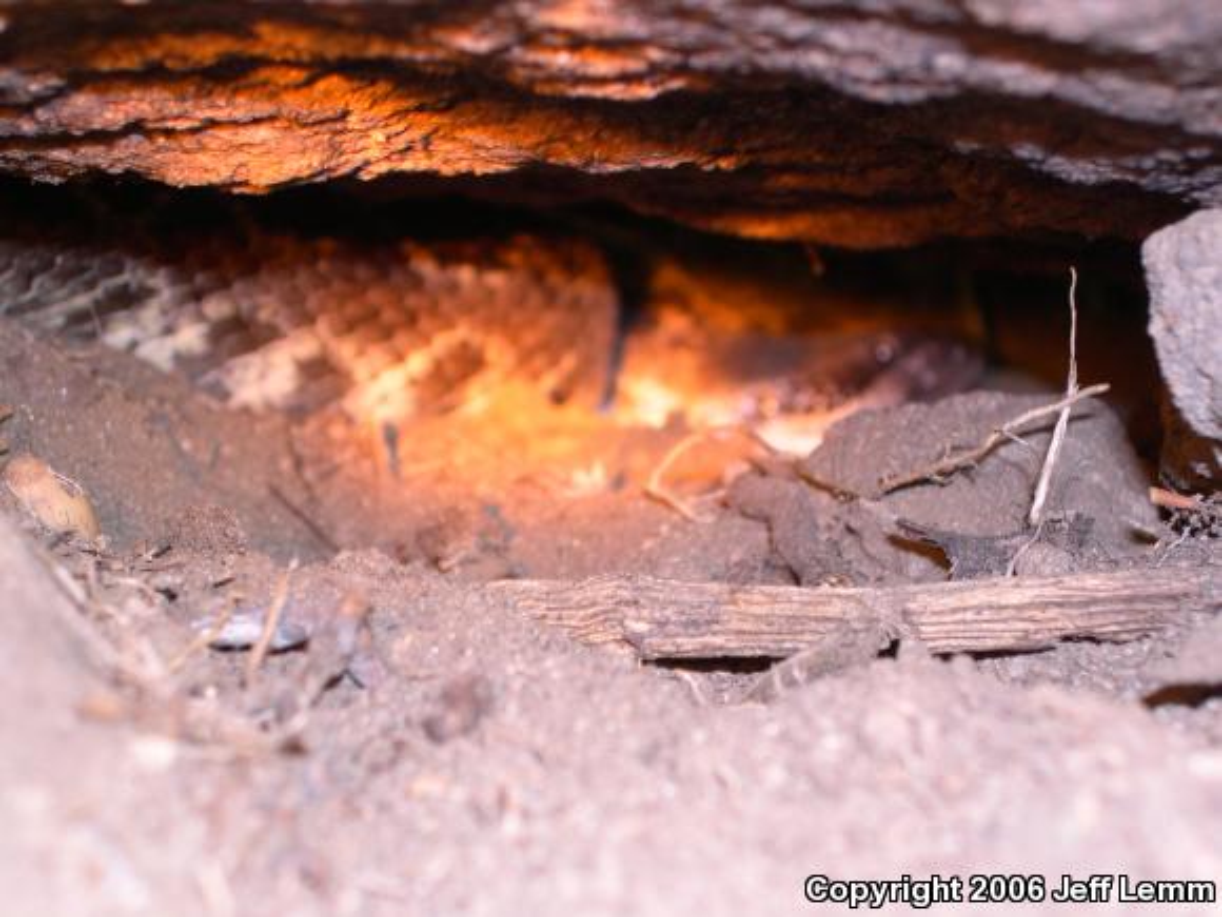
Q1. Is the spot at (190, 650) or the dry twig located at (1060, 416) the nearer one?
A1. the spot at (190, 650)

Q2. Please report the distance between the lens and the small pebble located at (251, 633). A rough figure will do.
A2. 210 mm

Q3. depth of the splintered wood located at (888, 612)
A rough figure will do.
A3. 227 mm

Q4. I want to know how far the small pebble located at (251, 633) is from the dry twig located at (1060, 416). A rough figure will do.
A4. 122 mm

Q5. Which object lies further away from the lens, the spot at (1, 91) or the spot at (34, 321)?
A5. the spot at (34, 321)

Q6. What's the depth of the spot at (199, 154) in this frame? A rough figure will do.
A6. 239 mm

